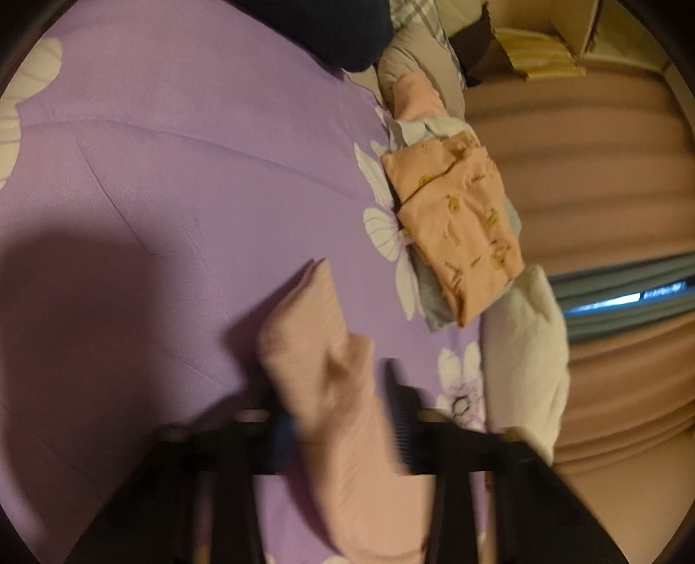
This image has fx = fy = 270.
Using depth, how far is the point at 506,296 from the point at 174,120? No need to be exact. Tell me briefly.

It comes to 525 mm.

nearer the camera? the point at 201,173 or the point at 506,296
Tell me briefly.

The point at 201,173 is closer to the camera.

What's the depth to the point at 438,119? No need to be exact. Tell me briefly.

Its depth is about 317 mm.

